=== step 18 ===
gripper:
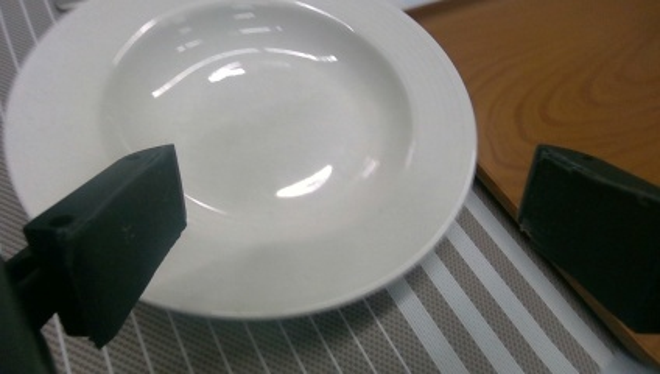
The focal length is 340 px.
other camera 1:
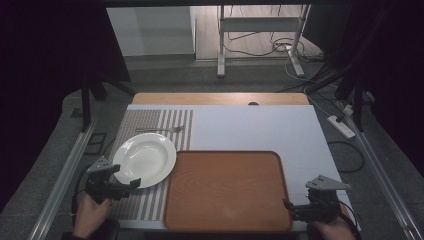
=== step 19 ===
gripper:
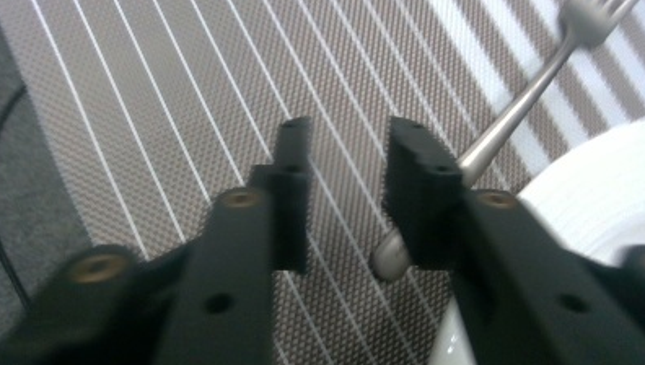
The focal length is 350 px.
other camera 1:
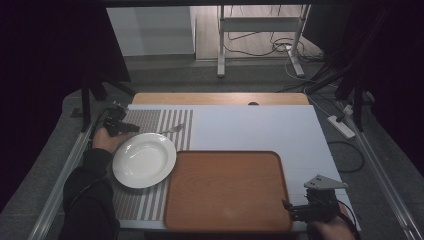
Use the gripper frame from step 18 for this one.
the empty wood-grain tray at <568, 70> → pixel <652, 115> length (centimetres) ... 6
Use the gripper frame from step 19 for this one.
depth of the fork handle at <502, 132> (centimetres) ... 14
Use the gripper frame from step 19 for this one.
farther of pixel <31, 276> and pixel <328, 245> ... pixel <31, 276>
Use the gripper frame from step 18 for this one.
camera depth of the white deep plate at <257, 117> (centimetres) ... 19
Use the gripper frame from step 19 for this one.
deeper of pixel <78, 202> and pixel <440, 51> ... pixel <440, 51>
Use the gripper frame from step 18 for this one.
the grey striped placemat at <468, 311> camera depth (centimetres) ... 16
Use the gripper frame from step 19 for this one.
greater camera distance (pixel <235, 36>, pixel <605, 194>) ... pixel <235, 36>
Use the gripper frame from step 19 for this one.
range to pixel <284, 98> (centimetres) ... 13
